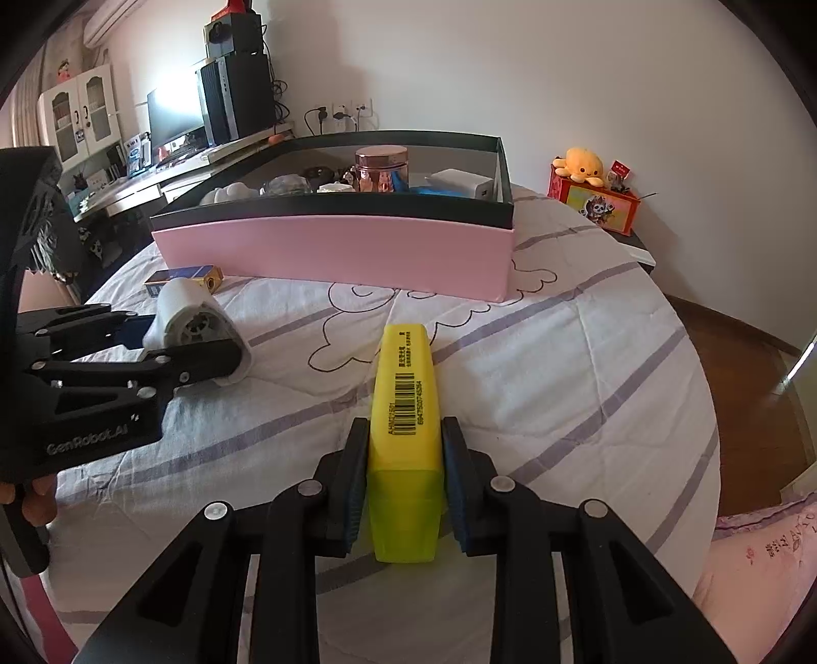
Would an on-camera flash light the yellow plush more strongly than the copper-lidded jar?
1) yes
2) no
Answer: 2)
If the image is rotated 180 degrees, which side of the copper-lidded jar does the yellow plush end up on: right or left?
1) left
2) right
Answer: 1)
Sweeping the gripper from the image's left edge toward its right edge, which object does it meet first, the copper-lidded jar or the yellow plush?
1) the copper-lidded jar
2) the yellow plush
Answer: 1)
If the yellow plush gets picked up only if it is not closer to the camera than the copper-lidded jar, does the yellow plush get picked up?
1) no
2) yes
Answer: 2)
